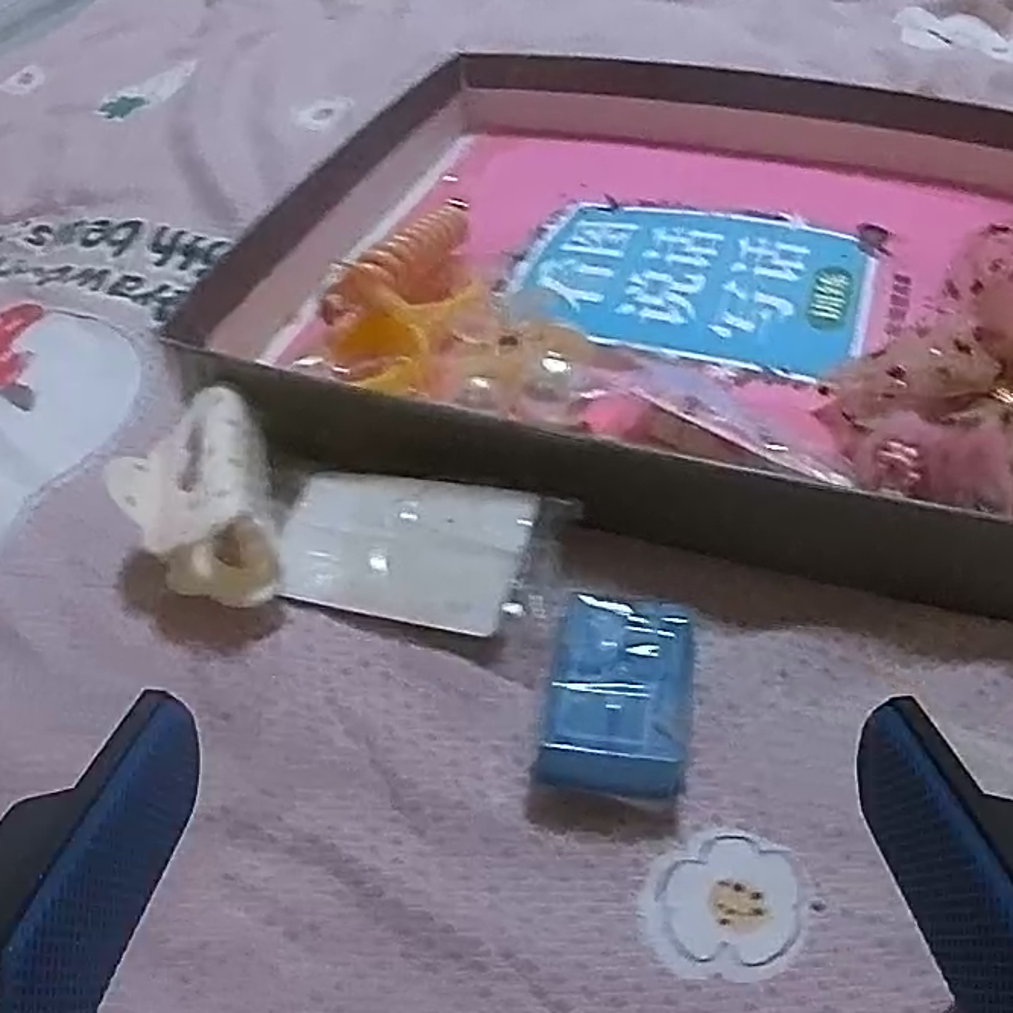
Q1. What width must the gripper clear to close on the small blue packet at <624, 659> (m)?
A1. 0.029 m

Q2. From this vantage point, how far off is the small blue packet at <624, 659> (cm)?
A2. 19.1 cm

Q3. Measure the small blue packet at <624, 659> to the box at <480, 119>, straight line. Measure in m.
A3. 0.313 m

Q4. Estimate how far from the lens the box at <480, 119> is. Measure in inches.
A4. 16.7 in

